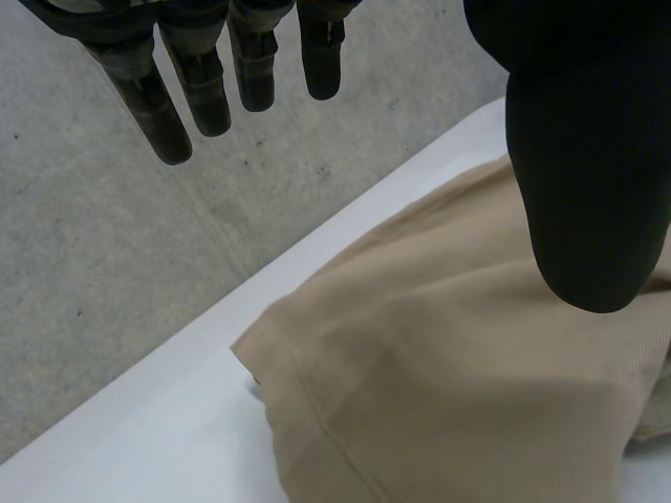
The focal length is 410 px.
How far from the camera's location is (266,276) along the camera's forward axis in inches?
23.66

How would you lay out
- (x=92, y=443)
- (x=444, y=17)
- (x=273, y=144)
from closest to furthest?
(x=92, y=443) → (x=273, y=144) → (x=444, y=17)

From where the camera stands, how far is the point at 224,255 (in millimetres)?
628

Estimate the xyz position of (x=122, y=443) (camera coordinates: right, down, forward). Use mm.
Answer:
(-193, 170, 368)

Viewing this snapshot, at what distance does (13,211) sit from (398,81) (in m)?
0.65

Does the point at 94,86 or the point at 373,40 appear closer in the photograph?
the point at 94,86

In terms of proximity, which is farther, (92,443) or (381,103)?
(381,103)

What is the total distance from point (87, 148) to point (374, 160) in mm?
460

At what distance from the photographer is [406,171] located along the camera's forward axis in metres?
0.72

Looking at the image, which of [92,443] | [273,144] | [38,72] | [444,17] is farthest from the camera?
[444,17]

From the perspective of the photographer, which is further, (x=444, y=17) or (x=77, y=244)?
(x=444, y=17)

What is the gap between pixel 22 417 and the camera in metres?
0.51

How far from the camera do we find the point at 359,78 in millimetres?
742

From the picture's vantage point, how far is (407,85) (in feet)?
2.62

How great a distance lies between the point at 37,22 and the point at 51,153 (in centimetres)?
15.9

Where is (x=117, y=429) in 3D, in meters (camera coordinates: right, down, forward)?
(-0.215, 0.172, 0.402)

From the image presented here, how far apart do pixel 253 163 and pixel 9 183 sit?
311mm

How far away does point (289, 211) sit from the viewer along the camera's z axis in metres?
0.68

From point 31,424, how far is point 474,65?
1.00 meters

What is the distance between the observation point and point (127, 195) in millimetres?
558

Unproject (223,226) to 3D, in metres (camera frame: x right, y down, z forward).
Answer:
(-0.171, -0.043, 0.626)

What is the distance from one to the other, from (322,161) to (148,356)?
1.341ft

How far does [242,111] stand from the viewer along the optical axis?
634 mm
